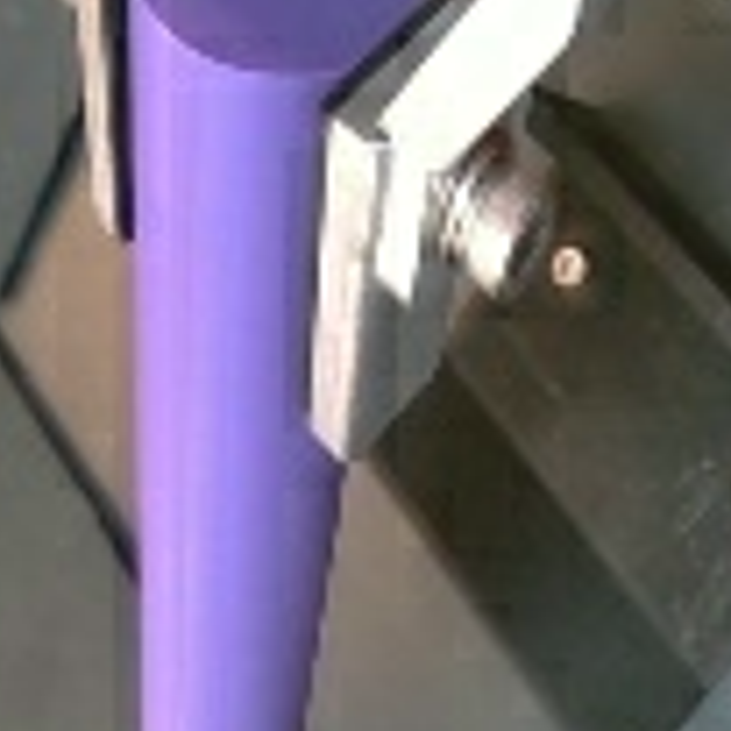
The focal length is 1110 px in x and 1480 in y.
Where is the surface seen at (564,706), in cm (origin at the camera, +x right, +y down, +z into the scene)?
(6.0, 7.9, 34.6)

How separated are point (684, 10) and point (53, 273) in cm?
27.0

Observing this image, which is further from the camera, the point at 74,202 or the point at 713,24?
the point at 74,202

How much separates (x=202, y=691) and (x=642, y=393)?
21.7 cm

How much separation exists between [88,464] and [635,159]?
251mm

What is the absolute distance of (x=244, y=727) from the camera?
0.181 metres

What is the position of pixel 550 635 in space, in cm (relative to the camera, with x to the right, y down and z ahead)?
(5.7, 6.4, 35.5)

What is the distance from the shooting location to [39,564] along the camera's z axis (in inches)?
18.08

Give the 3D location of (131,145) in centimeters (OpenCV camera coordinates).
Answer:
(-3.0, -2.1, 13.9)

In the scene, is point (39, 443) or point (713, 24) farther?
point (39, 443)

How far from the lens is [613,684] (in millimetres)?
351

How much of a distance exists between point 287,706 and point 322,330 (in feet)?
0.235

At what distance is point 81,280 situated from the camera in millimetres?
476

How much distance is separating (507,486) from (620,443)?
0.121ft

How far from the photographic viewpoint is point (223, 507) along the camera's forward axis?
0.494 ft

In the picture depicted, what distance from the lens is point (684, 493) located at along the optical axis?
355mm

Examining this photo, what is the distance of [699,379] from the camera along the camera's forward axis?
0.352 meters

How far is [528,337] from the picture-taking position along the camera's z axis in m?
0.375

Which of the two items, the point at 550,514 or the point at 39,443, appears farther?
the point at 39,443

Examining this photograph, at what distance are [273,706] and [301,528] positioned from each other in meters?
0.035

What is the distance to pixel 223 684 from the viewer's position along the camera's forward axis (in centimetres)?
17.4
